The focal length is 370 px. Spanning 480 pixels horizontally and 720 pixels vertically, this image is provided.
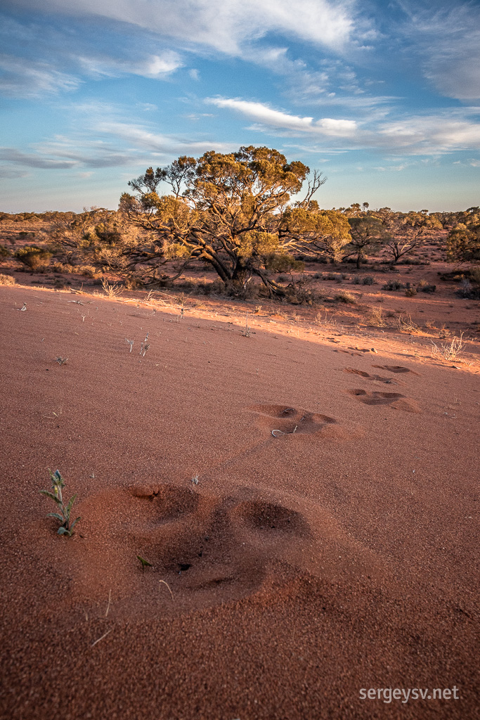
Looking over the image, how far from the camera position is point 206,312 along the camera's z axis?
9.41m

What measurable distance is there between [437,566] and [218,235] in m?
14.7

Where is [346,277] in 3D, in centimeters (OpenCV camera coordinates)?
(647, -504, 2231)

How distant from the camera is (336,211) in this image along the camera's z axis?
14.8 metres

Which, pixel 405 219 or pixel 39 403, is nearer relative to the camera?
pixel 39 403

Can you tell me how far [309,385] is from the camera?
3641 mm

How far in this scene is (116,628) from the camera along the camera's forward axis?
990mm

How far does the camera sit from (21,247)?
29.4 m

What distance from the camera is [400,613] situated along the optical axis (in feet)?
3.97

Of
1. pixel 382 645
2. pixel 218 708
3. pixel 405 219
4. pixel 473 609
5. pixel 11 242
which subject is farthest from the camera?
pixel 405 219

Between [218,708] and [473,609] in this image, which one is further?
[473,609]

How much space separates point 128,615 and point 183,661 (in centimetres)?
21

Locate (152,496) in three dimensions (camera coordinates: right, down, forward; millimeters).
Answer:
(-393, 608, 1636)

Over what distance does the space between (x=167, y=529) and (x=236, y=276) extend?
15063 mm

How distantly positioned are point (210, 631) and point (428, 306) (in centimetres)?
1623

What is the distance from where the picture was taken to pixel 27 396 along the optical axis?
2277 millimetres

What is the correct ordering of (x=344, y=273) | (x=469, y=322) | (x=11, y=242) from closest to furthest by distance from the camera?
(x=469, y=322)
(x=344, y=273)
(x=11, y=242)

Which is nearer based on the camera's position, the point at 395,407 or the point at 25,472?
the point at 25,472

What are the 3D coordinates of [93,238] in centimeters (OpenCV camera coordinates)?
(-651, -540, 1620)

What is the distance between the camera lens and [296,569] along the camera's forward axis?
1.29m

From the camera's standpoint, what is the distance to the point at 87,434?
2.00 meters

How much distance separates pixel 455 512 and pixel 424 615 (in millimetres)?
769

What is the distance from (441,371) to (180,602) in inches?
215
